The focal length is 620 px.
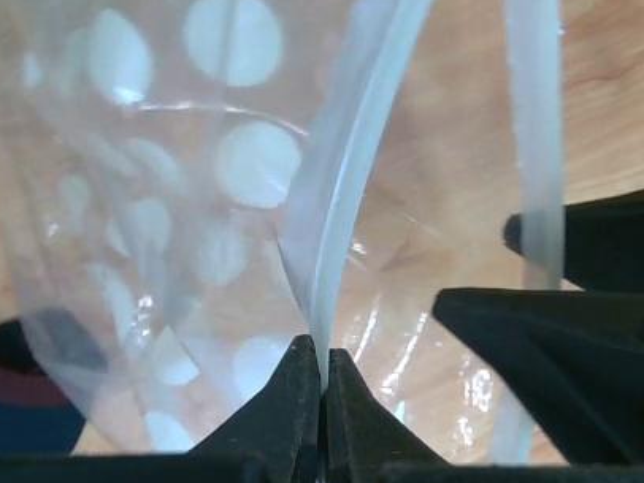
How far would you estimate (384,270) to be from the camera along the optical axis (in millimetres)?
345

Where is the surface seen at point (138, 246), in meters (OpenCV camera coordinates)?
(-0.094, 0.003, 0.318)

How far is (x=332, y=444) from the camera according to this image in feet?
0.288

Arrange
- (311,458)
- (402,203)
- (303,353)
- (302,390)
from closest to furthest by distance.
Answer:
(311,458) → (302,390) → (303,353) → (402,203)

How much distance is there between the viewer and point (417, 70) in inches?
13.42

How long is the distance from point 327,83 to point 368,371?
0.158 meters

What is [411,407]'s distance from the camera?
35.4 cm

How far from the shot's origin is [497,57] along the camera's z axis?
346 mm

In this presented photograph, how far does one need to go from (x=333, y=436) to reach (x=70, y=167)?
0.877ft

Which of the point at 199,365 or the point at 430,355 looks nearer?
the point at 199,365

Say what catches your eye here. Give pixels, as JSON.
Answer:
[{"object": "zipper", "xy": [367, 130]}]

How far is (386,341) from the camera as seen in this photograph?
34.9 centimetres

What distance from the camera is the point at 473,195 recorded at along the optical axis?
1.147 feet

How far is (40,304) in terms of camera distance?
318 mm

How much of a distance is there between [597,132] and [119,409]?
1.006 feet

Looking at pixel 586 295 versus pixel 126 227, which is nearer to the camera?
pixel 586 295

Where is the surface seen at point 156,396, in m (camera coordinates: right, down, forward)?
(-0.087, 0.082, 0.321)

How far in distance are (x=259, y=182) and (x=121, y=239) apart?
3.04 inches
